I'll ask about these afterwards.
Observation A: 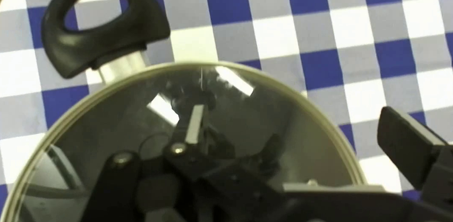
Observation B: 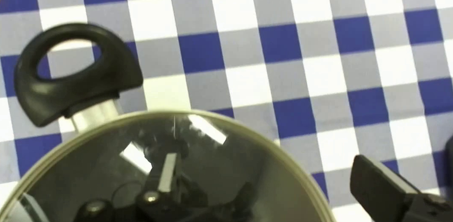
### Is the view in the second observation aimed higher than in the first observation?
yes

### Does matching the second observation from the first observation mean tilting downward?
no

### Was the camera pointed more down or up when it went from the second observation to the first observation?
down

